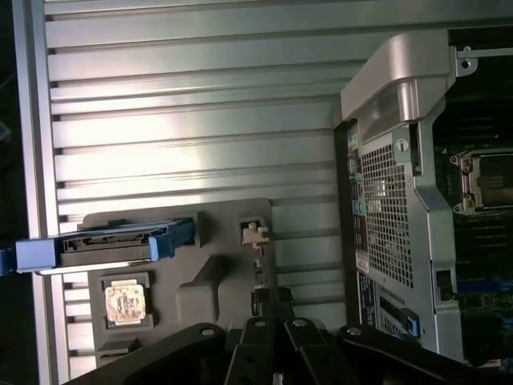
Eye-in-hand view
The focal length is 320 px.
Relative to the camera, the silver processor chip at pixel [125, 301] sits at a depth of 35 cm.
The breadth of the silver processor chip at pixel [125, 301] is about 4 cm.
